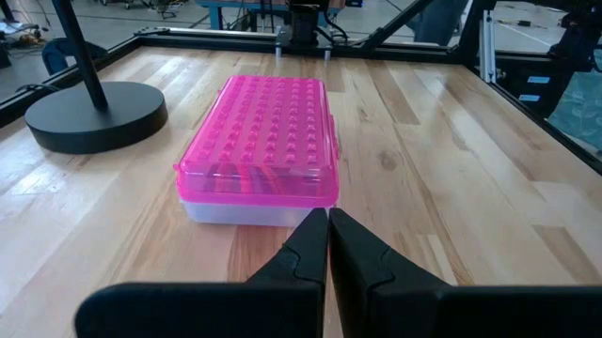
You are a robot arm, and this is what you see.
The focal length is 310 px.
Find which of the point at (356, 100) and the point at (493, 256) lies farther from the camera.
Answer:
the point at (356, 100)
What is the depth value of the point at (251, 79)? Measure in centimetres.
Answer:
36.4 cm
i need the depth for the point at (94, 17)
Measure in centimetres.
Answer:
383.0 cm
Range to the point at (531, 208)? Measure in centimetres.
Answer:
30.6 cm
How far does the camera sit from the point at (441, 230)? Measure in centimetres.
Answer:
27.8 cm
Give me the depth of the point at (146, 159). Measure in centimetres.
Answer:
34.3 cm
